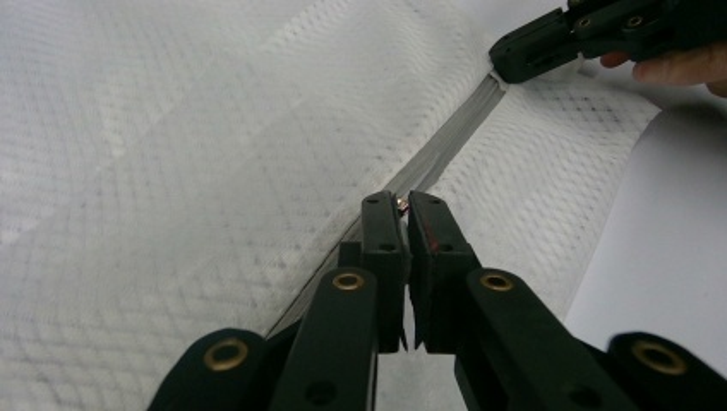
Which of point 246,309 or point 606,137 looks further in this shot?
point 606,137

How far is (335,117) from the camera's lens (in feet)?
0.61

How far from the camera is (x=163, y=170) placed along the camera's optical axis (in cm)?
16.7

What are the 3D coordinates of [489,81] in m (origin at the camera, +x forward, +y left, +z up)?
(0.220, -0.076, 0.074)

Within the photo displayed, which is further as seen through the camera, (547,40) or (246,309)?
(547,40)

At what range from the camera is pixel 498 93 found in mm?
219

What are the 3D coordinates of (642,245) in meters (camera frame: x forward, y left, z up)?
(0.192, -0.146, -0.021)

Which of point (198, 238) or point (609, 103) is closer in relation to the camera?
point (198, 238)

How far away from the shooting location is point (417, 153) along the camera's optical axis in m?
0.18

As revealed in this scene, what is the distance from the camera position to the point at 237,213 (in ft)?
0.51

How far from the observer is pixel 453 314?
7.5 cm

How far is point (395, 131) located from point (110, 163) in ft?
0.43

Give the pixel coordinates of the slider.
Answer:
(398, 202)

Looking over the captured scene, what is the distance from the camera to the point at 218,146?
176 mm

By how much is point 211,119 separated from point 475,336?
164mm

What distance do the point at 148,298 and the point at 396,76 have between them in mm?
161

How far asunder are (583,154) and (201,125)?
0.655 ft

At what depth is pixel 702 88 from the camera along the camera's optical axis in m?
0.26
